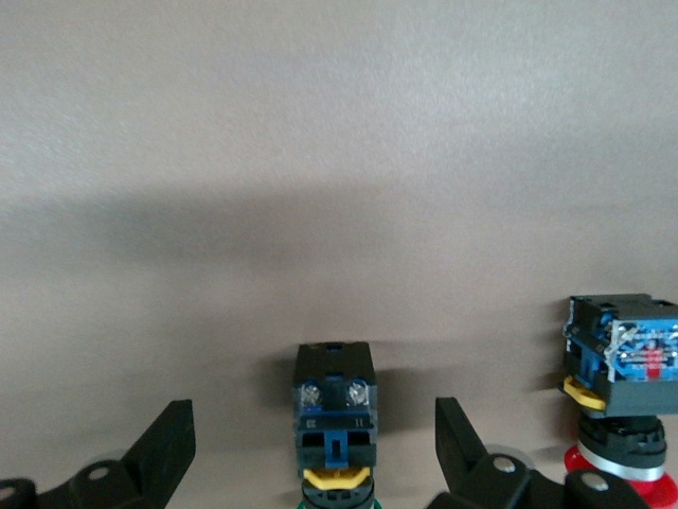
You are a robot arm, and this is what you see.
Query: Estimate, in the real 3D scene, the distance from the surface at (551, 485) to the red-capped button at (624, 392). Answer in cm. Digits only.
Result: 6.4
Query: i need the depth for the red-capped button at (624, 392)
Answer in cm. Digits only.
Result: 14.4
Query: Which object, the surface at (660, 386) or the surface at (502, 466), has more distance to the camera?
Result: surface at (660, 386)
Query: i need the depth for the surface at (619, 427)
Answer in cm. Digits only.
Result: 15.1
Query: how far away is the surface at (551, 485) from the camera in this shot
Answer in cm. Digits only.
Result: 10.2
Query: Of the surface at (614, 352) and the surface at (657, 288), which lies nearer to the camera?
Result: surface at (614, 352)
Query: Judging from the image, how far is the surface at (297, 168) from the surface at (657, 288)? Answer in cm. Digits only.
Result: 15.4
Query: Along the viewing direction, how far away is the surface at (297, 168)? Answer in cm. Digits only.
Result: 15.4
